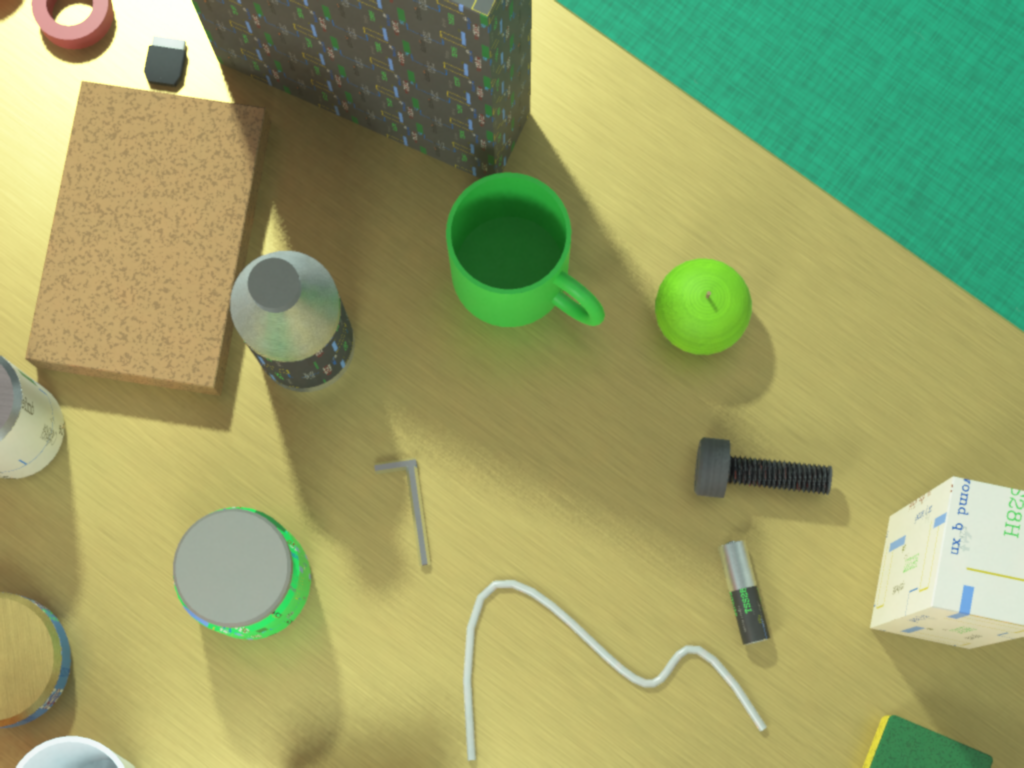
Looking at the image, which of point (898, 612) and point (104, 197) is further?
point (104, 197)

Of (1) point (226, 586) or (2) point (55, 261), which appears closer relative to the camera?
(1) point (226, 586)

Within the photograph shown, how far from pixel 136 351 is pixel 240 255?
93 mm

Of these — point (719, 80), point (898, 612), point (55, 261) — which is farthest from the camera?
point (719, 80)

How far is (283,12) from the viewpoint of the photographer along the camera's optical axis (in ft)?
3.906

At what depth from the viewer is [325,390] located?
1.326 metres

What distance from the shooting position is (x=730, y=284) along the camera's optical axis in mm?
1282

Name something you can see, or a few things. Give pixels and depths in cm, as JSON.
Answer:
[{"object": "box", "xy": [955, 566], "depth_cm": 110.7}]

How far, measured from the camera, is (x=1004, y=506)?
3.651ft

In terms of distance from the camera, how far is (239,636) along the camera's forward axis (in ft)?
4.114

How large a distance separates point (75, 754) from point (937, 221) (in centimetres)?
107.8

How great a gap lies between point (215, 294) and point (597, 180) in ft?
0.876

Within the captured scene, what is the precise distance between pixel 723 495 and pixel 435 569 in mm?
193

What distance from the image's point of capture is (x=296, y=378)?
50.24 inches

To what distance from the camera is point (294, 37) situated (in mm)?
1230

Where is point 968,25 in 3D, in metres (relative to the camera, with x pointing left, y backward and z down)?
(-0.457, -2.005, -0.359)

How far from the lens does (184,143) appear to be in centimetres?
132.3

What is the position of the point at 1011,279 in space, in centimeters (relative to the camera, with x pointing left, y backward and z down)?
(-48.8, -195.8, -10.2)
